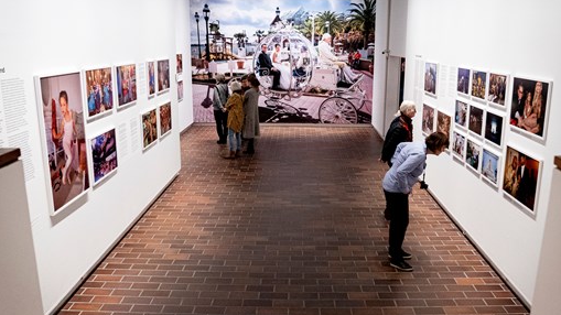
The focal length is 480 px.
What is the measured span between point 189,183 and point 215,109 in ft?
12.0

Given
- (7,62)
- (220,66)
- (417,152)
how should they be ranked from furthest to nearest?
(220,66) → (417,152) → (7,62)

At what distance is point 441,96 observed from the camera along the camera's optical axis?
8380 mm

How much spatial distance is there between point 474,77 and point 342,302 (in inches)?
145

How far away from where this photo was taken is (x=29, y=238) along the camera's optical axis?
305cm

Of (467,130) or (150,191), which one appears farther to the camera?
(150,191)

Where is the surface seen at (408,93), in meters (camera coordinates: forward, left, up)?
(10.83, -2.88, 1.45)

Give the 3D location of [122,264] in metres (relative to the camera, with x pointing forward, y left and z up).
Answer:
(6.37, 2.07, -1.41)

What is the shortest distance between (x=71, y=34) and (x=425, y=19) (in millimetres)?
6735

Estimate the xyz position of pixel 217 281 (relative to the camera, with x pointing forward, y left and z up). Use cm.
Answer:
(594, 77, -152)

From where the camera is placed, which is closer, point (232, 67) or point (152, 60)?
point (152, 60)

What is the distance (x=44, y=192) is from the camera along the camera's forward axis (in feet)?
16.3

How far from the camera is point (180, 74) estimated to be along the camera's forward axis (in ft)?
50.2

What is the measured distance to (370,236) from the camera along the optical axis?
7354 mm

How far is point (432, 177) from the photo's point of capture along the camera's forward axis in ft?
30.2

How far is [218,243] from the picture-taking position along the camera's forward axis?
23.1 ft

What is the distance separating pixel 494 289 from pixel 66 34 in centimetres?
572

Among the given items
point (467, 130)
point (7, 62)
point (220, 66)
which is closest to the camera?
point (7, 62)

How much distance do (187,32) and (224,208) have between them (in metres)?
9.42

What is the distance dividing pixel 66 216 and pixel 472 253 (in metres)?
5.24

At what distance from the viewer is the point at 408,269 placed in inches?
244

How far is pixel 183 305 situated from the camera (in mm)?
5398

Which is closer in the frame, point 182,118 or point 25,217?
point 25,217
